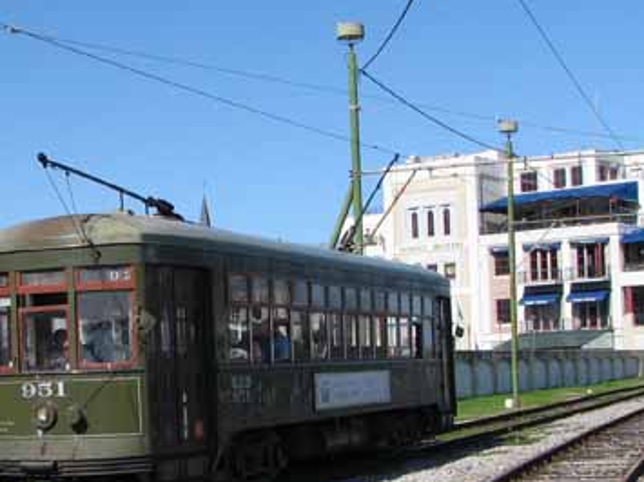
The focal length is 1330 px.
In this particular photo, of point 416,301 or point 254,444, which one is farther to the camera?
point 416,301

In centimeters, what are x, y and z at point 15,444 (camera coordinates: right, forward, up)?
(-326, 1386, -217)

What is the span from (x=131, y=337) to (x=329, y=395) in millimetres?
4825

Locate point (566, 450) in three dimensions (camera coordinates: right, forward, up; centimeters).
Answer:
(393, 2166, -338)

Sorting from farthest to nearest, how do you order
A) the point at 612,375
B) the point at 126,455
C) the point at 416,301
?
the point at 612,375 → the point at 416,301 → the point at 126,455

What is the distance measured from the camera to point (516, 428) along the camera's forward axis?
28.4m

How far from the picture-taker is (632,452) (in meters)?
21.6

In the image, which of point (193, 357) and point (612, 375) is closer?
point (193, 357)

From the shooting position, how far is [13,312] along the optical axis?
46.4ft

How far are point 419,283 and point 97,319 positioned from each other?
955 cm

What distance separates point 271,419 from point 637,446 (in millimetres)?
9070

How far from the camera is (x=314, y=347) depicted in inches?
689

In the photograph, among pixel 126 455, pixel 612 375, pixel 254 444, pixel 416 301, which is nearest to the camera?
pixel 126 455

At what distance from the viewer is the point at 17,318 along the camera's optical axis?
14.1 metres

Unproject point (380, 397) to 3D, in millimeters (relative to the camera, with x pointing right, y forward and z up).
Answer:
(869, 20013, -2356)

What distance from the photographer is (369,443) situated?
20.1 meters

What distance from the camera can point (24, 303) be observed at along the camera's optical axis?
1409cm

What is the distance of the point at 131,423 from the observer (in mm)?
13466

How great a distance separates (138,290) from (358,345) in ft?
19.9

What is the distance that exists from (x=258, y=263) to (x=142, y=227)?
2.27 m

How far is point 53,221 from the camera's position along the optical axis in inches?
559

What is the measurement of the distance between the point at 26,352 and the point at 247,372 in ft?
8.84
